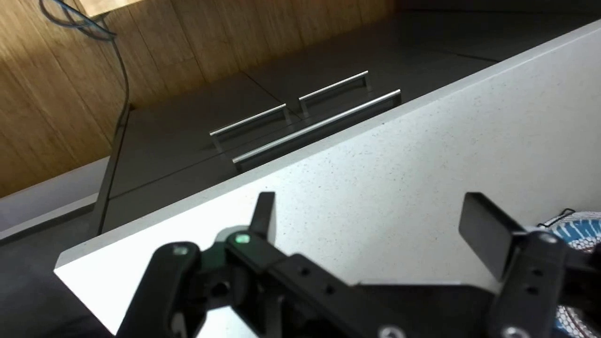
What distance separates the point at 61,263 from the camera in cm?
47.0

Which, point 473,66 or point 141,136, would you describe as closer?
point 473,66

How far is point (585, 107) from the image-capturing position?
0.724 metres

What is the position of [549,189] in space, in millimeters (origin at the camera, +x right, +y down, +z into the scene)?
(575, 45, 808)

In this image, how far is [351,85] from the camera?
789 millimetres

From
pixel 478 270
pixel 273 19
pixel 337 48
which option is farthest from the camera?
pixel 273 19

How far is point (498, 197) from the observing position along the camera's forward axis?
29.61 inches

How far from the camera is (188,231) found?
0.512 metres

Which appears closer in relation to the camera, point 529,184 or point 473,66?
point 473,66

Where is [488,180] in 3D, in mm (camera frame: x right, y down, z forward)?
(384, 23, 716)

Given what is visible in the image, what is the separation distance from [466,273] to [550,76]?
18.71 inches

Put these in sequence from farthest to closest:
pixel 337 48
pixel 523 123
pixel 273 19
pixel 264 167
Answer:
pixel 273 19 > pixel 337 48 > pixel 523 123 > pixel 264 167

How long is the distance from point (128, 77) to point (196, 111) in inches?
15.30

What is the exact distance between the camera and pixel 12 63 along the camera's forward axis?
104.8 cm

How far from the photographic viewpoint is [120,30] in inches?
43.99

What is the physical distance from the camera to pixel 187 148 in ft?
2.439

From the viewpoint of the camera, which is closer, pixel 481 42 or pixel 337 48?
pixel 481 42

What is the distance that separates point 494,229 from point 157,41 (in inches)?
49.78

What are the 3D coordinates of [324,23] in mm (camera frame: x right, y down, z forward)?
(81, -573, 1343)

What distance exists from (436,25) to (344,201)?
0.739 m

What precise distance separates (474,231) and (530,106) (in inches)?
25.57

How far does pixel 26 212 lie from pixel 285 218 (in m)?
0.971

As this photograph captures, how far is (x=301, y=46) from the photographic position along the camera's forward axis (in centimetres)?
134.3
